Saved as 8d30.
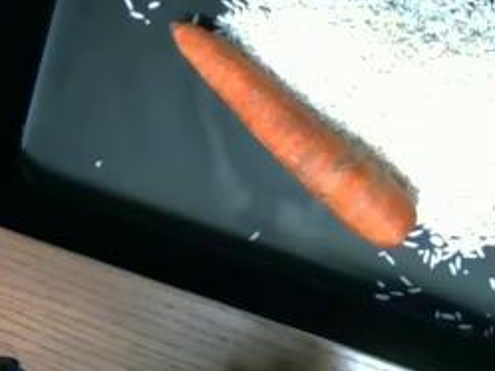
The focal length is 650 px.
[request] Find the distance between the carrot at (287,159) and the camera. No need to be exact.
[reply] about 27 centimetres
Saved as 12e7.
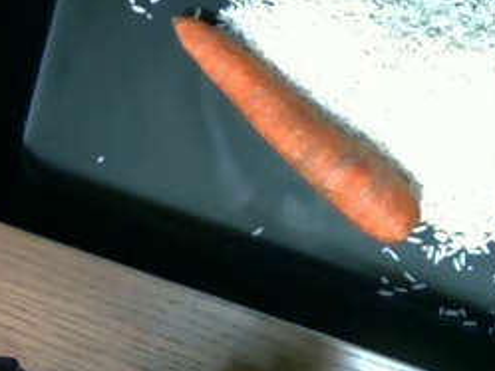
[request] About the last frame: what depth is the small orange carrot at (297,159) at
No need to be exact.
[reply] about 27 centimetres
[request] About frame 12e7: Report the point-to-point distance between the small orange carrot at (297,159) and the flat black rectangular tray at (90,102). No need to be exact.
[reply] about 10 centimetres
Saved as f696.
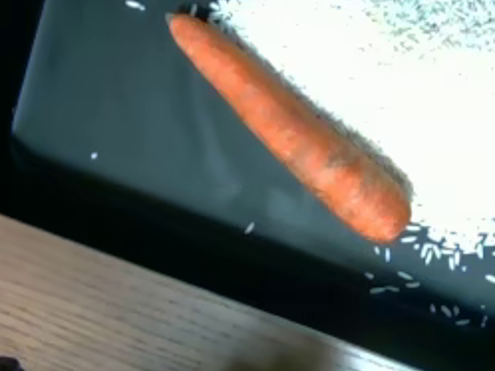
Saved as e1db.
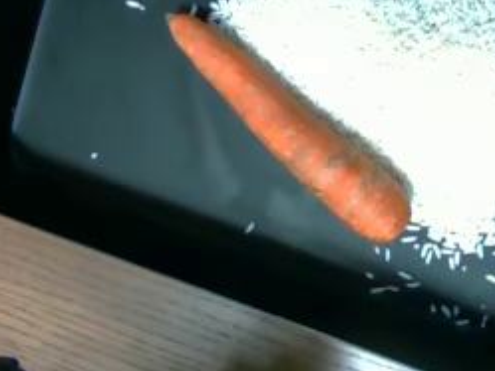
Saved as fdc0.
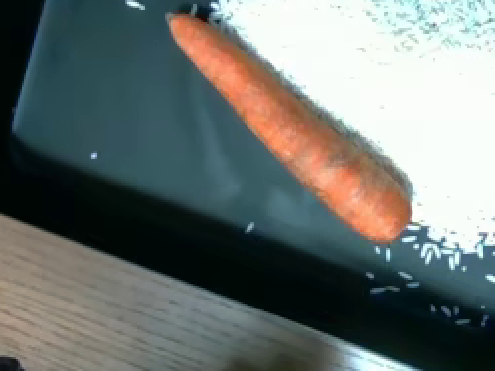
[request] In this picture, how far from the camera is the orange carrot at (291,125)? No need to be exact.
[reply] about 27 centimetres
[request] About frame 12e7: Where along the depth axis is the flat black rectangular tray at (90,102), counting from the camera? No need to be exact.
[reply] about 30 centimetres
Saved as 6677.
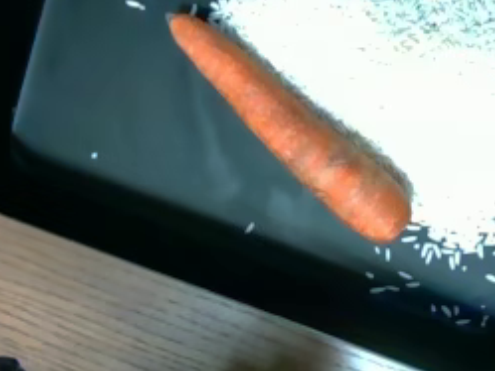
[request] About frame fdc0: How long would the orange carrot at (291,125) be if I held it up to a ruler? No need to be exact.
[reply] about 13 centimetres
